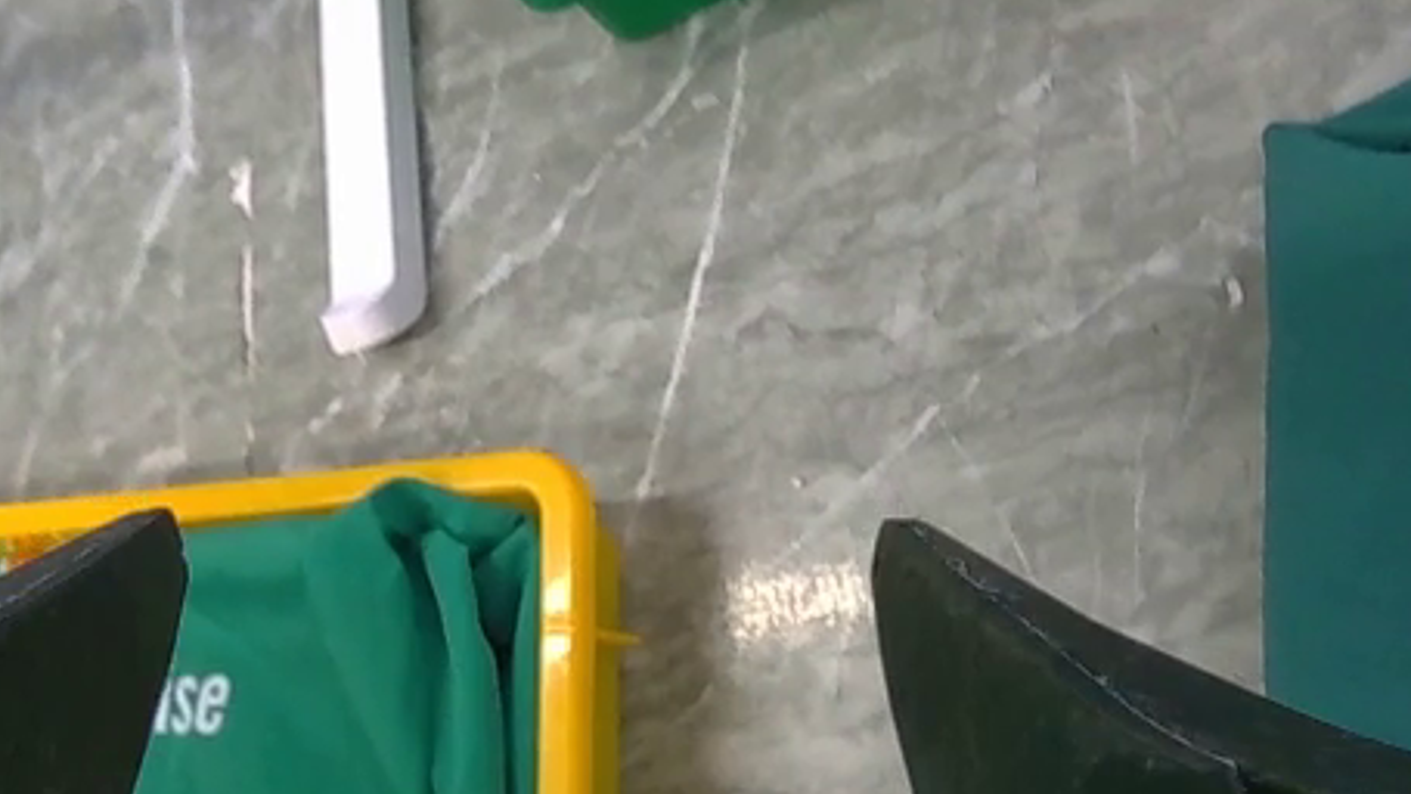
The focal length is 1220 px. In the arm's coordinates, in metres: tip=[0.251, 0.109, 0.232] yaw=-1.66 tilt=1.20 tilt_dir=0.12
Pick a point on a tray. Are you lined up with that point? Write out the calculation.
Tray: pixel (562, 559)
Where the gripper would land if lowered vertically: (935, 656)
Gap right in the picture ≈ -0.084 m
Gap up in the picture ≈ 0.026 m
Picture right, in the arm's axes = (cos(yaw), sin(yaw)) = (cos(-1.66), sin(-1.66)) = (-0.089, -0.996)
Picture up, in the arm's axes = (-sin(yaw), cos(yaw)) = (0.996, -0.089)
Move = gap right * picture right + gap up * picture up = -0.084 * (-0.089, -0.996) + 0.026 * (0.996, -0.089) = (0.033, 0.081) m
Target = tip + move = (0.251, 0.109) + (0.033, 0.081) = (0.284, 0.190) m
Distance to move = sqrt(0.033^2 + 0.081^2) = 0.087 m
Lined up (within 0.02 m)? 0.087 >= 0.02, so no
